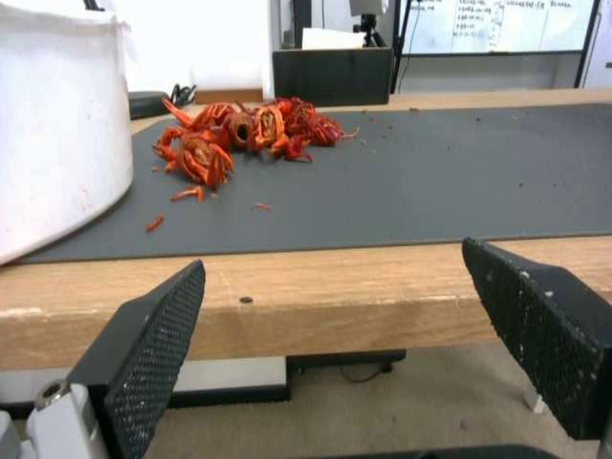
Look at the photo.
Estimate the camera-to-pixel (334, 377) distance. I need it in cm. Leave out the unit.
112
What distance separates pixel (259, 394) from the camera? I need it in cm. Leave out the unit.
104
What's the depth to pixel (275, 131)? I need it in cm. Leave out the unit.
35
